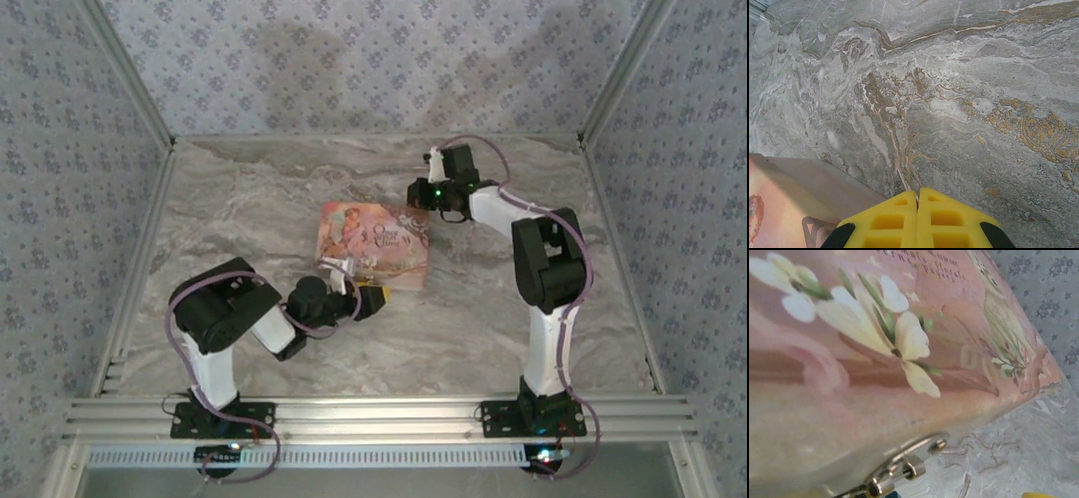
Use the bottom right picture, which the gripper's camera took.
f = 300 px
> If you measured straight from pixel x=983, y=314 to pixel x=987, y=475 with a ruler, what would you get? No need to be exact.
14 centimeters.
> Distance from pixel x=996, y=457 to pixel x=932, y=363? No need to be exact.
18 centimeters.
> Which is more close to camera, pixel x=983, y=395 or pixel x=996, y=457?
Pixel x=983, y=395.
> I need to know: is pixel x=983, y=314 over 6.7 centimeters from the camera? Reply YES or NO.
YES.
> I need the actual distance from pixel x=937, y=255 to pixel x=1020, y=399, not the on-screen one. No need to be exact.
6 centimeters.
